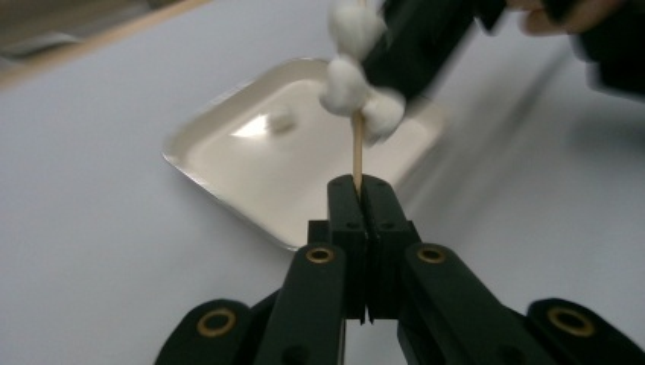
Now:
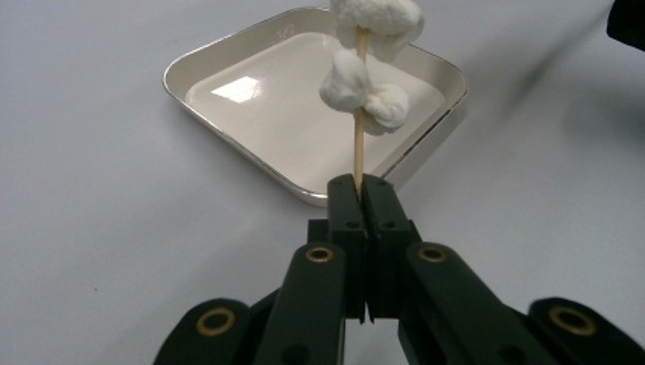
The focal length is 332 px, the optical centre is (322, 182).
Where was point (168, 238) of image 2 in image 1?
[169, 301]
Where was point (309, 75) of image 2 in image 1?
[299, 124]
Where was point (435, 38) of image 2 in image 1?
hidden
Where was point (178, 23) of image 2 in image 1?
[180, 87]
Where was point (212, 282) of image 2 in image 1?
hidden
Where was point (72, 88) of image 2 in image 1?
[88, 163]
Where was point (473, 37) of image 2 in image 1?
[461, 63]
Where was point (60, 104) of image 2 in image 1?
[78, 179]
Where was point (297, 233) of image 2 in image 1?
hidden
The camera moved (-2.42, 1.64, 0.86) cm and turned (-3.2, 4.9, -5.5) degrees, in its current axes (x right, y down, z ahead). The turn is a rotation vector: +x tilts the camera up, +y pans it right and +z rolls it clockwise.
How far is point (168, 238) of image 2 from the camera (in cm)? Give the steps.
In image 1: (169, 301)
Lens distortion: small
With the camera's turn undone = (169, 301) rotated by (3.2, -4.9, 5.5) degrees = (126, 269)
Shift in x = 126 − 168 = -42 px
Pixels from centre = 126 − 322 = -196 px
Depth = (focal length × move right − pixels from centre × move ahead) / shift = (332 × (-2.42) − (-196) × 0.86) / (-42) = (-803.44 − (-168.56)) / (-42) = -634.88 / (-42) = 15.1 cm
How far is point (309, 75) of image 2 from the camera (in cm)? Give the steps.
In image 1: (299, 124)
Lens distortion: small
With the camera's turn undone = (299, 124) rotated by (3.2, -4.9, 5.5) degrees = (277, 101)
Shift in x = 277 − 309 = -32 px
Pixels from centre = 277 − 322 = -45 px
Depth = (focal length × move right − pixels from centre × move ahead) / shift = (332 × (-2.42) − (-45) × 0.86) / (-32) = (-803.44 − (-38.7)) / (-32) = -764.74 / (-32) = 23.9 cm
